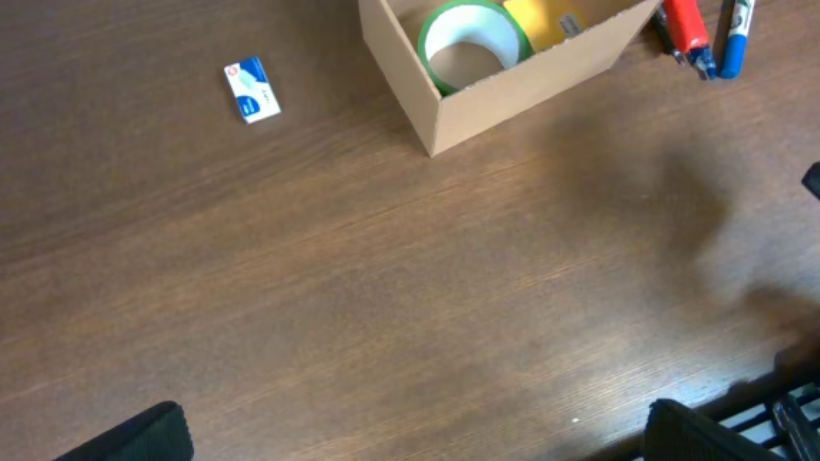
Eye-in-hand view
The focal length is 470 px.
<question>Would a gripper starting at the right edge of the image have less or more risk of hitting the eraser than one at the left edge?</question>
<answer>less</answer>
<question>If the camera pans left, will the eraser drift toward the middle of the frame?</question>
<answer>yes</answer>
